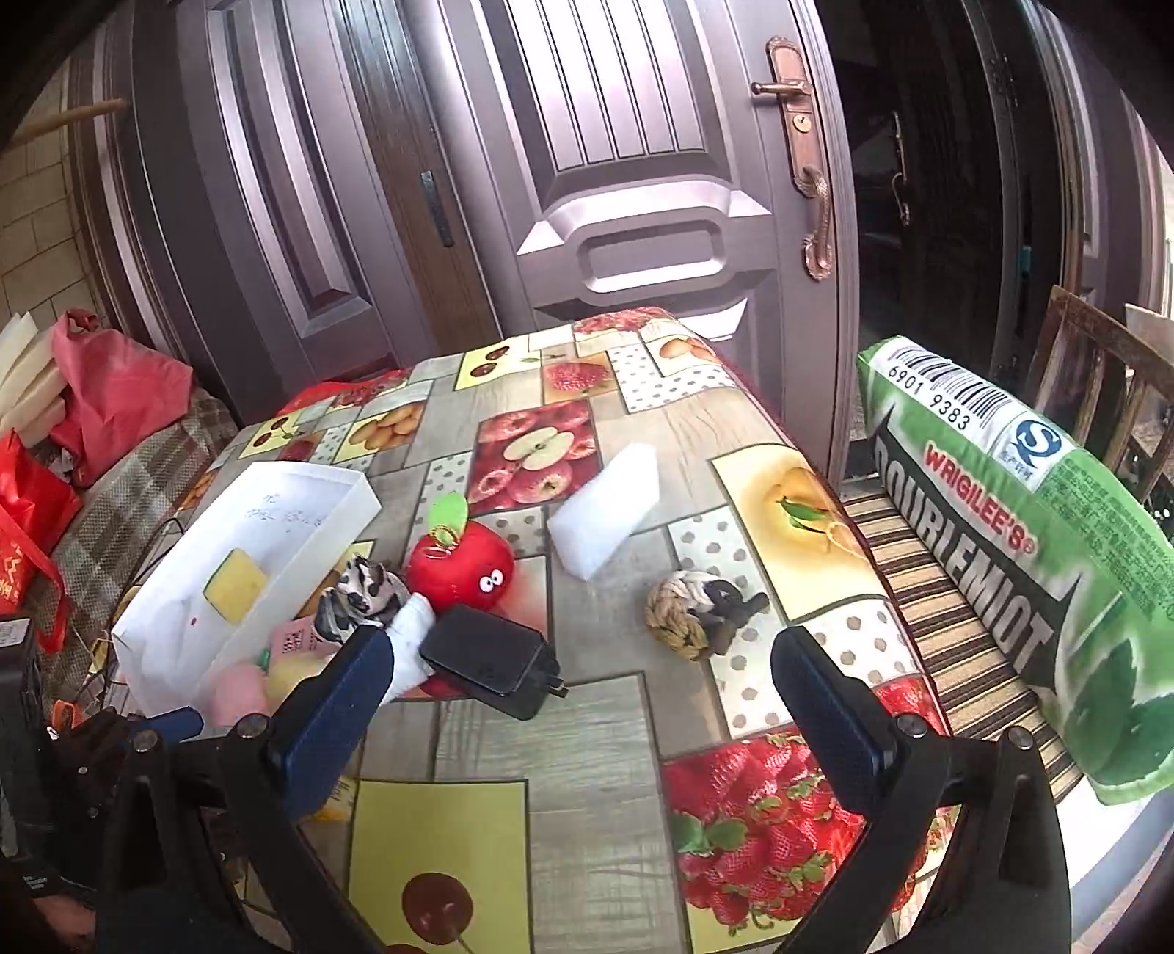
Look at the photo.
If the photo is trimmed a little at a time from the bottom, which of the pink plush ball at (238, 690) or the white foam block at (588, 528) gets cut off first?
The pink plush ball.
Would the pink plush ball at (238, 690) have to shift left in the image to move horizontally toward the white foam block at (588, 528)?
No.
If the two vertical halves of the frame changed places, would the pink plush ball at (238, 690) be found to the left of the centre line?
No.
